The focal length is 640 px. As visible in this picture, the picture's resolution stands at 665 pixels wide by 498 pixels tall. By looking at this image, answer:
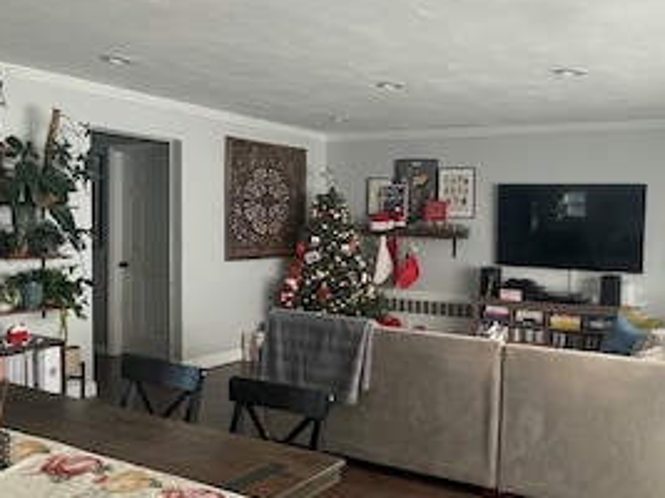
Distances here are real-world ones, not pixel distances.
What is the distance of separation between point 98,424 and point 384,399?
1.75 metres

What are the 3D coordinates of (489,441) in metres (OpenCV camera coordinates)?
(0.83, 1.00, 3.21)

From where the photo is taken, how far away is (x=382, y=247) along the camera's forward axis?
6923mm

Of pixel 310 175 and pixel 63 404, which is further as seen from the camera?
pixel 310 175

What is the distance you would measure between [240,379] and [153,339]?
383 cm

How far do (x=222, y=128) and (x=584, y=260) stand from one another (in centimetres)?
362

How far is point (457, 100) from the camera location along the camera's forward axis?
5.02 m

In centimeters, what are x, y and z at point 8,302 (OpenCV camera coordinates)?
(-200, 35, 447)

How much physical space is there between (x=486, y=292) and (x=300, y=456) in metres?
4.74

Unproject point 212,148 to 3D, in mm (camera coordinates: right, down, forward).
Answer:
(-1026, -917, 6175)

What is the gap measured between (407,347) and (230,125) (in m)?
3.61

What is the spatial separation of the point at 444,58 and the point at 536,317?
10.1 feet

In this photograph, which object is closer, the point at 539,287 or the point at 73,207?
the point at 73,207

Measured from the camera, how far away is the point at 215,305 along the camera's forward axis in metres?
6.32

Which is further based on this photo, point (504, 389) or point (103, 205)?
point (103, 205)

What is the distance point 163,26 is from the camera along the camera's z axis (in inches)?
134

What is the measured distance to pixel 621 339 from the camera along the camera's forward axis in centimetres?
416

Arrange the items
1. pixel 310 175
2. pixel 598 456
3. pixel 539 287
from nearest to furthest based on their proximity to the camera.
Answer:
pixel 598 456
pixel 539 287
pixel 310 175

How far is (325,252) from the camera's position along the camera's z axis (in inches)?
253

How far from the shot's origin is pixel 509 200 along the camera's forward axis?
20.5 ft

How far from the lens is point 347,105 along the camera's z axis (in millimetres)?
5428

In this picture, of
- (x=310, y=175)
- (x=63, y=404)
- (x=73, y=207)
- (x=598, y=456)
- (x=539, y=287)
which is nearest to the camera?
(x=63, y=404)

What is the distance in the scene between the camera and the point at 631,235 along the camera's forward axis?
5.57 m
